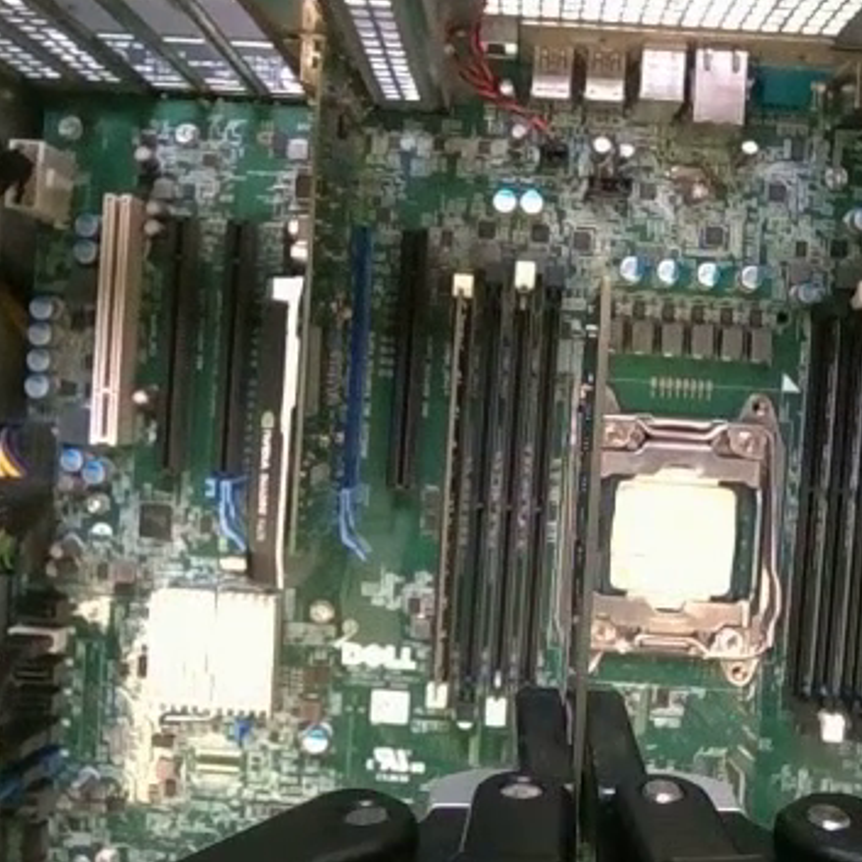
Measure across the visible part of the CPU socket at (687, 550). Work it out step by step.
Physical size ≈ 8.1 cm
Edges: (684, 653), (692, 422)
Apparent size = sqrt((692 - 684)^2 + (653 - 422)^2) = 231 px
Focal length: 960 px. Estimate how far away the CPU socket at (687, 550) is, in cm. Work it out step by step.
Distance = focal length * physical size / apparent size = 960 * 8.1 / 231 = 33.7 cm
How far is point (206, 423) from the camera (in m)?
0.340
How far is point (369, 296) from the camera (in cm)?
33.8
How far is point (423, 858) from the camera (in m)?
0.101
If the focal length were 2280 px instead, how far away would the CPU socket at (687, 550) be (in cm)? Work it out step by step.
Distance = focal length * physical size / apparent size = 2280 * 8.1 / 231 = 79.9 cm
